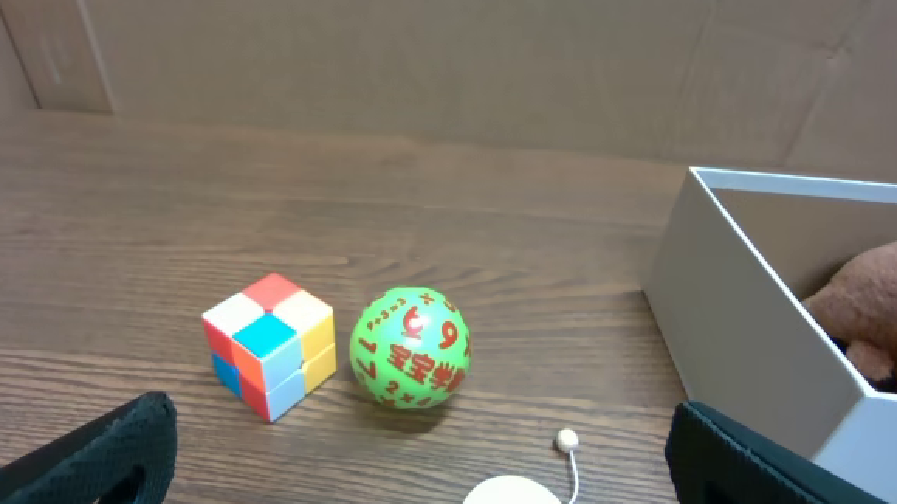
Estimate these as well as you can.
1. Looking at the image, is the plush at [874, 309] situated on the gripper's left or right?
right
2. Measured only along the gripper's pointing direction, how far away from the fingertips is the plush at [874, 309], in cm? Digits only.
18.0
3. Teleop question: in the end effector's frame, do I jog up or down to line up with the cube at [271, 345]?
down
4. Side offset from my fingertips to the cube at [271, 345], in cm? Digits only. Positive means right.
-7.6
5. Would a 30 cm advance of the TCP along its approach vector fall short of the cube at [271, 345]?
No
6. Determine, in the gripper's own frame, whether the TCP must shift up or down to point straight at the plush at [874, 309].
down
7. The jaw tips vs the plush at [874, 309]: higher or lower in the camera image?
Lower
